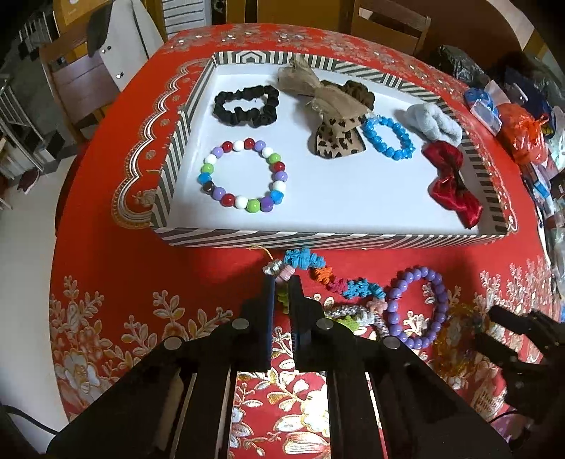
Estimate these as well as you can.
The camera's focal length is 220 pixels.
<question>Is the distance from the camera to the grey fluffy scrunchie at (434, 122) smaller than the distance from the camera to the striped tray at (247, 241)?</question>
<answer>no</answer>
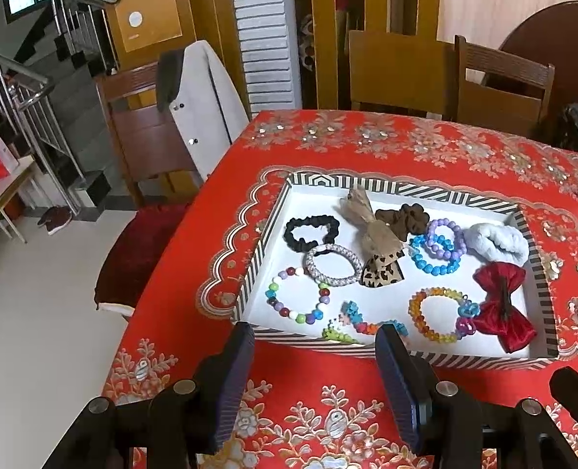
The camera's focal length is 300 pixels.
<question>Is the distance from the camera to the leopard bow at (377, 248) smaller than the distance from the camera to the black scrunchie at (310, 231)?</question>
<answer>yes</answer>
